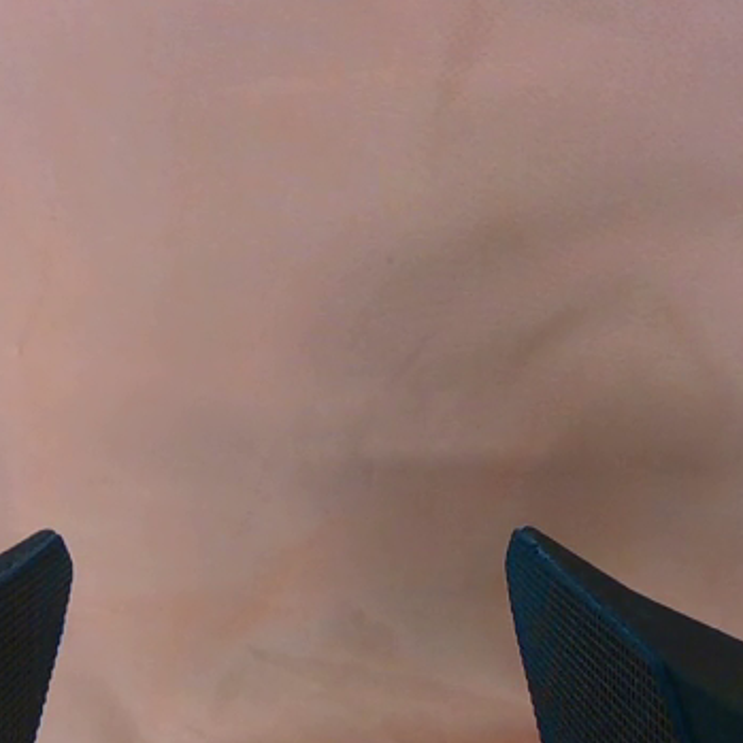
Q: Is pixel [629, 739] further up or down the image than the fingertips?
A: down
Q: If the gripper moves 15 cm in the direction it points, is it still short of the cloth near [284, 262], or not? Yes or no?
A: no
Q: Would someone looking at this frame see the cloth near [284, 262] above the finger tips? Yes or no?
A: yes
